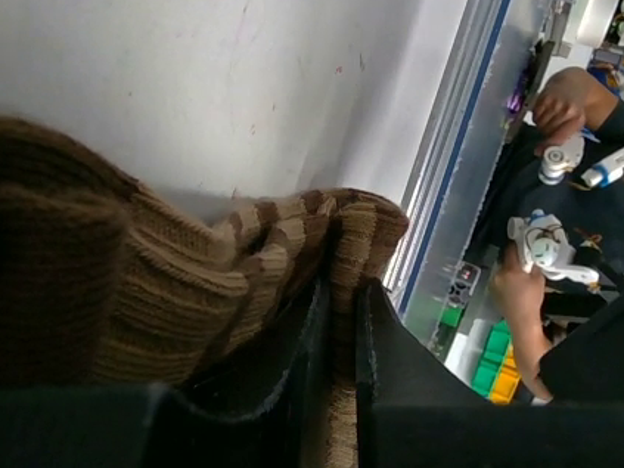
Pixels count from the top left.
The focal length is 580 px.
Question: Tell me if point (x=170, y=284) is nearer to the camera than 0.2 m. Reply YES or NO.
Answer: YES

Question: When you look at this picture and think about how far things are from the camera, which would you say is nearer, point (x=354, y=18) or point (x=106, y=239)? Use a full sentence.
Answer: Between point (x=354, y=18) and point (x=106, y=239), the lens is nearest to point (x=106, y=239).

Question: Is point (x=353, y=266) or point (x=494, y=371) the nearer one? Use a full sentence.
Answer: In this photo, of point (x=353, y=266) and point (x=494, y=371), the one closer to the camera is point (x=353, y=266).

